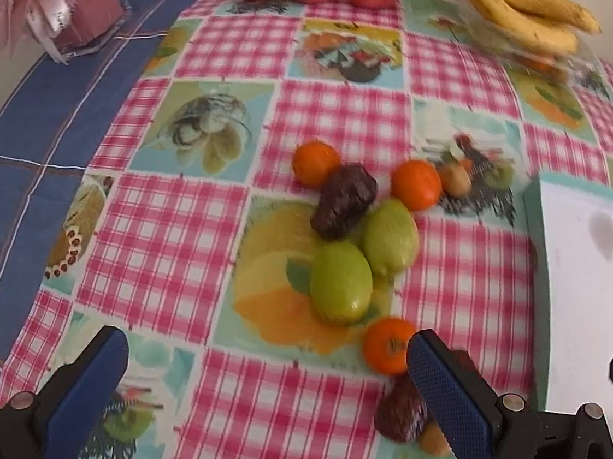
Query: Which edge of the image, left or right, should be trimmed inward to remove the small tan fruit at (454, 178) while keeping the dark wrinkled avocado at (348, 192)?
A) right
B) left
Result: A) right
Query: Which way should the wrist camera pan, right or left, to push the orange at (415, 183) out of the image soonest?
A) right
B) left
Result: B) left
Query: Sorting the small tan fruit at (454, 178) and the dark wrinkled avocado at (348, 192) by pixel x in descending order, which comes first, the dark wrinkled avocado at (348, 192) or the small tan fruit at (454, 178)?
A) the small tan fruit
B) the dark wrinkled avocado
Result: A) the small tan fruit
